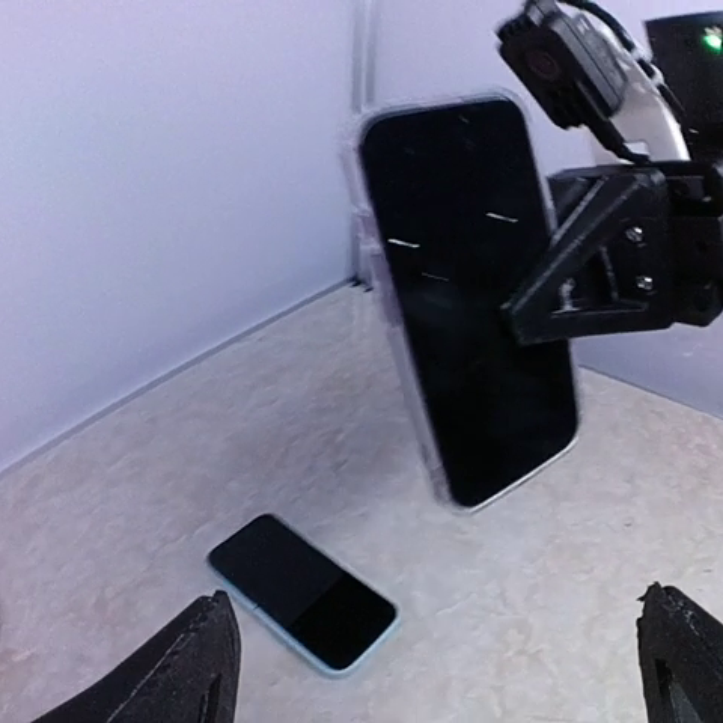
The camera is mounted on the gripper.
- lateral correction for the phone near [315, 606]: left
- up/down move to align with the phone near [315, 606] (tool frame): down: 0.223 m
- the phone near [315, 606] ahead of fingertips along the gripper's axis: 0.174 m
